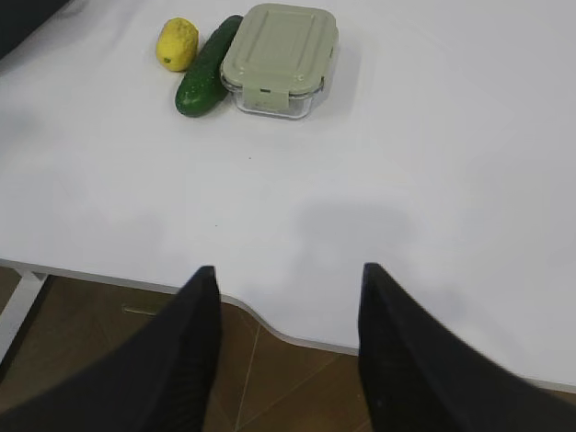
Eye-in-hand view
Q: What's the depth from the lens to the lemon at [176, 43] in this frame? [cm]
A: 49.3 centimetres
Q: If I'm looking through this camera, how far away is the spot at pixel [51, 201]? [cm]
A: 42.3 centimetres
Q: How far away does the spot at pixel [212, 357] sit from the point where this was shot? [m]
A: 0.110 metres
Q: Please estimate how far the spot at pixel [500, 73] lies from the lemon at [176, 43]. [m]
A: 0.366 metres
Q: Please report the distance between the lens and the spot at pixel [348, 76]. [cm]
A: 51.3 centimetres
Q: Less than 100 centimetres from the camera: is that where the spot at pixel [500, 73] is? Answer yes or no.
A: yes
